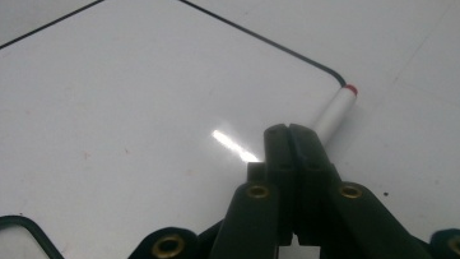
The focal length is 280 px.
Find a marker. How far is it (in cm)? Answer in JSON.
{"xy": [337, 112], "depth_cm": 13.8}
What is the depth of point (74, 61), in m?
0.175
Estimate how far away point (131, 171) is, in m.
0.129
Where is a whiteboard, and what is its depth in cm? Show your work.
Pixel: (153, 96)
Edge pixels: (32, 219), (214, 19)
Span in pixels = √((214 − 32)² + (219 − 19)²) = 270 px
Real span ≈ 15.8 cm
Depth = focal length × real span ÷ span in pixels = 280 × 15.8 ÷ 270 = 16.4 cm
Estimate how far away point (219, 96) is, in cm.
15.6
